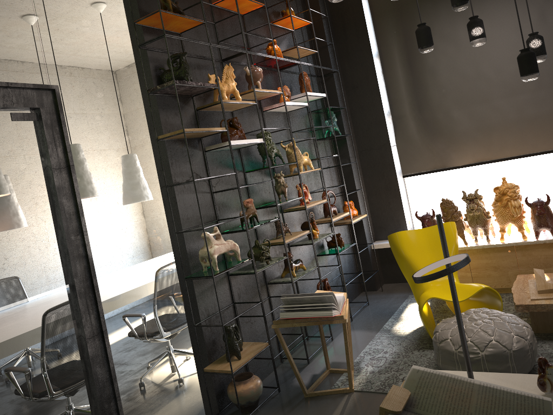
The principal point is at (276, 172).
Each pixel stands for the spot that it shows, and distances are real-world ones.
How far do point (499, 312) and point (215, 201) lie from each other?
2273 mm

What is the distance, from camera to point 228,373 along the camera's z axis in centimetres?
328

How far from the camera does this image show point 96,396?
9.01 feet

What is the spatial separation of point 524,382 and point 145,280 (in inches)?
91.8

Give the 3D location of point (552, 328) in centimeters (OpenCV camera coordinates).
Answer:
(216, 122, 374)

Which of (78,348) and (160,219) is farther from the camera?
(160,219)

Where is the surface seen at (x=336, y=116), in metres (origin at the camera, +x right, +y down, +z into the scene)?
(0.75, -0.70, 5.91)

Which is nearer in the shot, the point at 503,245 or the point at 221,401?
the point at 221,401

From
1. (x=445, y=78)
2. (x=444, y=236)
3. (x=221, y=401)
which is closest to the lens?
(x=444, y=236)

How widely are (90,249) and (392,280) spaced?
13.9ft

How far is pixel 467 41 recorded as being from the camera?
5.34 m

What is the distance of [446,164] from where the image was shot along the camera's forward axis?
18.3 feet

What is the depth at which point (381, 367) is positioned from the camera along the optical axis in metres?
3.74

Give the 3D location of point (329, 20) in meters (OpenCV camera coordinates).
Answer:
(0.68, -1.94, 6.08)

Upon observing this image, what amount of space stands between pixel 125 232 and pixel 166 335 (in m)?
0.77

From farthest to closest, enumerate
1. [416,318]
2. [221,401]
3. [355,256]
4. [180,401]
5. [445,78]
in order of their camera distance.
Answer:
[355,256] > [445,78] > [416,318] > [221,401] > [180,401]

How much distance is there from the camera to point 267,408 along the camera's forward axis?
347cm

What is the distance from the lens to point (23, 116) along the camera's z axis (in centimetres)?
268

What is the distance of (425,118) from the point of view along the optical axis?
5644 millimetres

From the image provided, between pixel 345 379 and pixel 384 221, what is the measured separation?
8.85 ft

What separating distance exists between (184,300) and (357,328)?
2.03 metres

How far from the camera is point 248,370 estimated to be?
3.82 m

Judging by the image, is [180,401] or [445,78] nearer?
[180,401]
